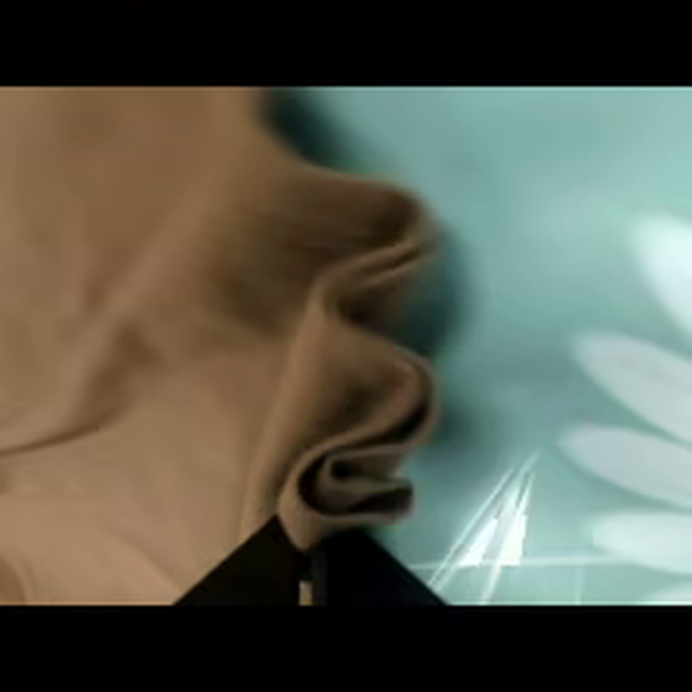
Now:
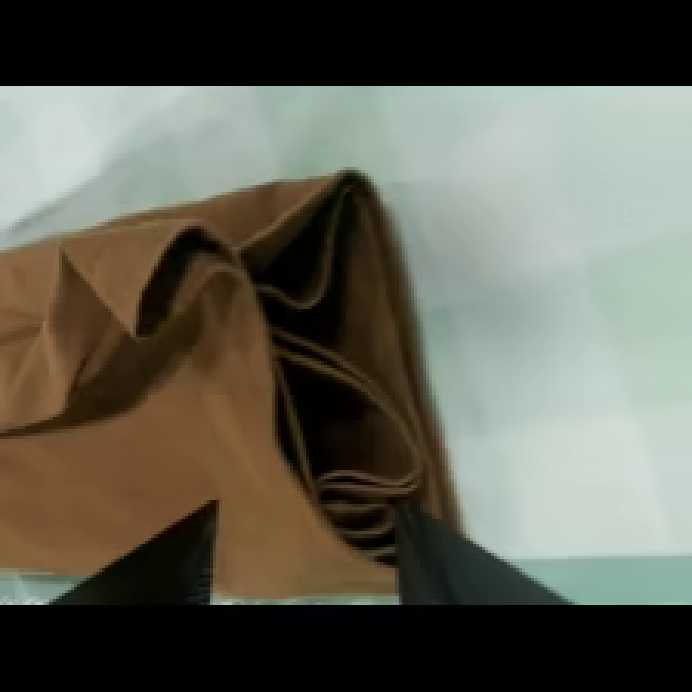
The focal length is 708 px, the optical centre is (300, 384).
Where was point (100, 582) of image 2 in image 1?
on the gripper
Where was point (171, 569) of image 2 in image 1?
on the gripper
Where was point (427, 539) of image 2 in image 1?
on the gripper
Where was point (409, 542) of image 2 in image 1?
on the gripper
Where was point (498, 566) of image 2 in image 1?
on the gripper
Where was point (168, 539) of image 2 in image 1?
on the gripper
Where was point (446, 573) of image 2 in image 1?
on the gripper
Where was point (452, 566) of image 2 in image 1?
on the gripper
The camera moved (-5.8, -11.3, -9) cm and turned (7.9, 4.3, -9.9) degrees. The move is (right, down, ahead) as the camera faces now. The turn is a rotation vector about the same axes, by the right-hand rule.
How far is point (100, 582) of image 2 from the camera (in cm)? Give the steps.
In image 1: it moves with the camera, so can't triangulate
Depth ≈ 13.9 cm
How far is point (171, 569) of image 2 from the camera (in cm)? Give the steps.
In image 1: it moves with the camera, so can't triangulate
Depth ≈ 14.7 cm
